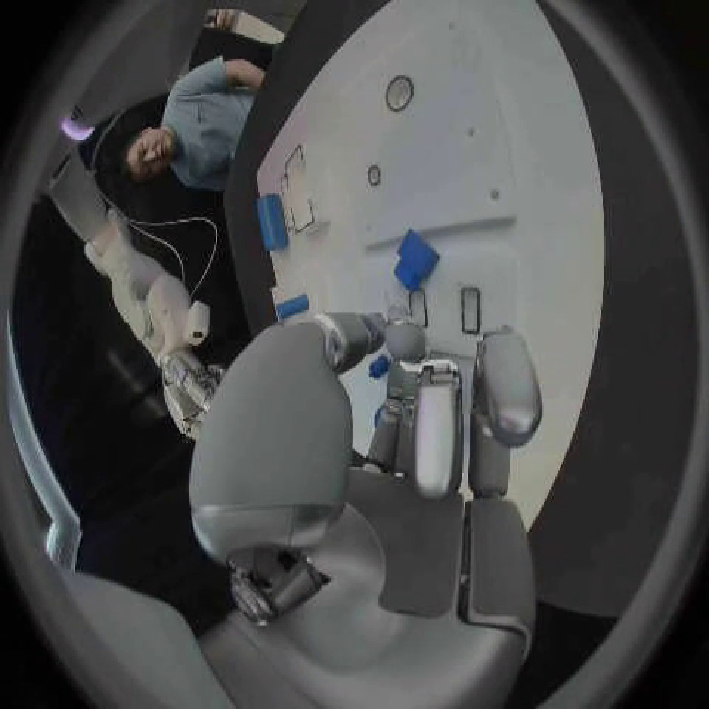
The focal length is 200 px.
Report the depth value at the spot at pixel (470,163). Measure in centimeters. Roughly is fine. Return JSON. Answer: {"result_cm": 8}
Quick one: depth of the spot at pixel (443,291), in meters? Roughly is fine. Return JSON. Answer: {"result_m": 0.12}
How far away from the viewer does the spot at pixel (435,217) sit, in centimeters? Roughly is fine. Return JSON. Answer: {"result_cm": 10}
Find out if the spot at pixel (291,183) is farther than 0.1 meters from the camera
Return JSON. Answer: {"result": true}
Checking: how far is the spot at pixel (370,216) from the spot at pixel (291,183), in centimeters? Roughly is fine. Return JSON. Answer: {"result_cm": 11}
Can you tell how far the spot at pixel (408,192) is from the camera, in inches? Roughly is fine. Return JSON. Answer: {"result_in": 4}
